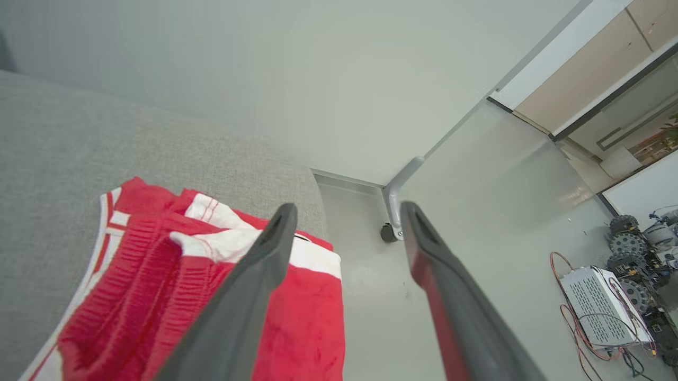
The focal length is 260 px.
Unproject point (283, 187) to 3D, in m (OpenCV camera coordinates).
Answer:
(-0.072, -0.003, 0.347)

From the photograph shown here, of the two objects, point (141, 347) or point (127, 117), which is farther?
point (127, 117)

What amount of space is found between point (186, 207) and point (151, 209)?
0.082 feet

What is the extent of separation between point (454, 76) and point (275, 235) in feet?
2.223

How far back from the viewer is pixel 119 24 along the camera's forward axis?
1.329 ft

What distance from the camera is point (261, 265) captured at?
0.079 meters

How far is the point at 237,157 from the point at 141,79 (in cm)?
35.6

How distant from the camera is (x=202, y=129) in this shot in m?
0.331

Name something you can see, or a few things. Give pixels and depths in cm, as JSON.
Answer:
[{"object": "table", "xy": [53, 159], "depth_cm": 21.2}, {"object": "red garment", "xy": [133, 275], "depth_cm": 16.3}]

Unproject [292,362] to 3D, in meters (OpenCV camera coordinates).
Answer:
(-0.036, 0.135, 0.201)

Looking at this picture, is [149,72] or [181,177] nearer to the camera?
[181,177]

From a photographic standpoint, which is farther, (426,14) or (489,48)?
(489,48)

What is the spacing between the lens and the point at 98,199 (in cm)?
21.1

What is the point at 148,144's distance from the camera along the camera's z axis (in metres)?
0.272

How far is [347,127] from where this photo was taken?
70.4cm

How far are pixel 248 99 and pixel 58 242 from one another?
0.470 meters

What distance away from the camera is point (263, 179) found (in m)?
0.335

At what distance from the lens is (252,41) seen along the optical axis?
490 millimetres
